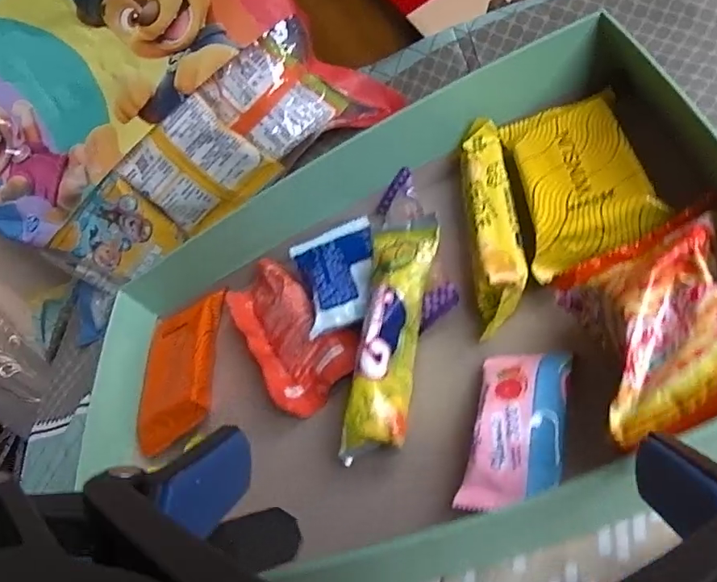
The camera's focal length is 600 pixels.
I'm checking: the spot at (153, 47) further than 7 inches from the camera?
Yep
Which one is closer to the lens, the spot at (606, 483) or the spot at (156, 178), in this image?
spot at (606, 483)
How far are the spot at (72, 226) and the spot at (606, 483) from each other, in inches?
18.8
